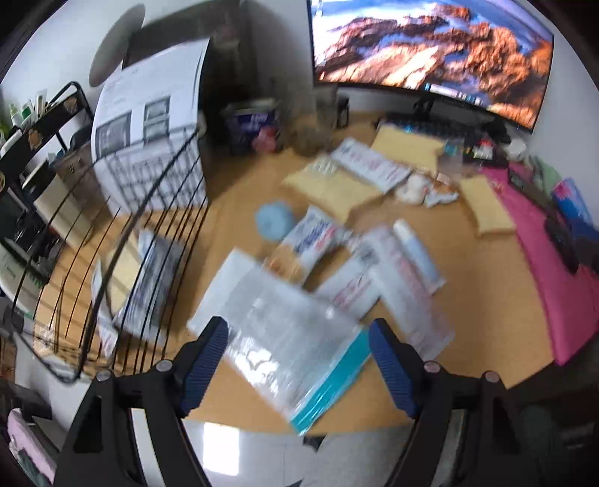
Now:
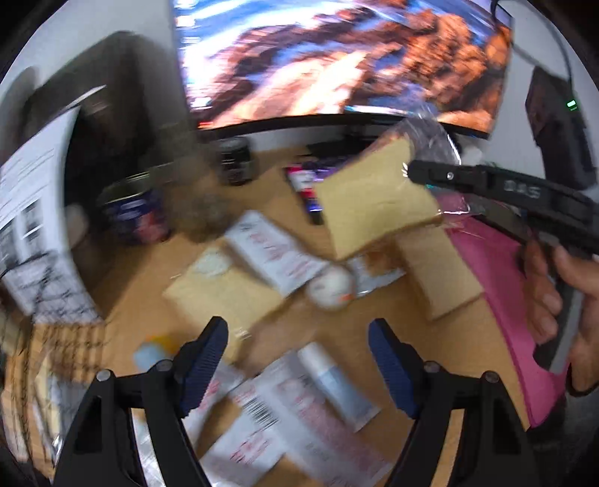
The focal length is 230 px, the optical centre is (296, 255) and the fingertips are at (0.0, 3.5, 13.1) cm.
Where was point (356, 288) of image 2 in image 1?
[427, 199]
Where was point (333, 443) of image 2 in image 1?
[415, 295]
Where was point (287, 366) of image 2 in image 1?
[385, 229]
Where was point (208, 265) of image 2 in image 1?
[322, 166]
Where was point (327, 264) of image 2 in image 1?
[411, 172]
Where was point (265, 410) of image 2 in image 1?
[370, 253]
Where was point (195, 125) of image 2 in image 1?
[314, 76]
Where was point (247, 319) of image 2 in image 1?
[354, 201]
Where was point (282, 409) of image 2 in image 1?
[382, 255]
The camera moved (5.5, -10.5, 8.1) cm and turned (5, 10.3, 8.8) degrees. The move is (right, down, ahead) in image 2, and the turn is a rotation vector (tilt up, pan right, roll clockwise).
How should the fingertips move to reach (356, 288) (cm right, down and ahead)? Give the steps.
Same point in image 1: (427, 199)
Lens distortion: too large to triangulate
Depth by eye: about 21.9 cm
Right of the camera: about 5.8 cm
Down from the camera: about 3.3 cm
Offset = (right, down, depth) - fingertips = (5.8, 3.3, 21.9) - (0.0, 3.5, 13.1) = (5.8, -0.2, 8.8) cm
Would closing now pinch that exact spot? no
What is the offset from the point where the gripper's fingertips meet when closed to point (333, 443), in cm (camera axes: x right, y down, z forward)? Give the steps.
Same point in image 1: (415, 295)
Lens distortion: too large to triangulate
Depth by eye: about 13.1 cm
Right of the camera: about 2.8 cm
Down from the camera: about 14.4 cm
Offset = (right, down, depth) - fingertips = (2.8, 14.4, 13.1) - (0.0, 3.5, 13.1) = (2.8, 10.9, 0.0) cm
Would closing now pinch that exact spot? no
